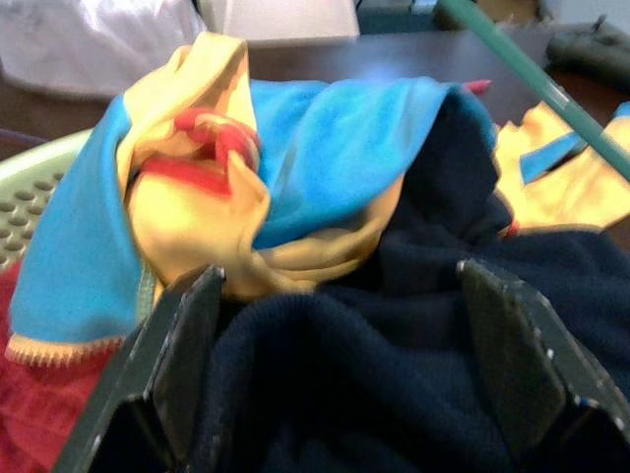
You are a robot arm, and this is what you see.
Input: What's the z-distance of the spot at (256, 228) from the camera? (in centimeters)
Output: 12.7
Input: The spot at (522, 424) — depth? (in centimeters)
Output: 7.7
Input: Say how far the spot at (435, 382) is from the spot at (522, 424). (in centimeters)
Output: 2.7
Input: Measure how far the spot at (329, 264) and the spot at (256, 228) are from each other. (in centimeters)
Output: 3.6
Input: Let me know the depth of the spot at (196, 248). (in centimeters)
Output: 13.5
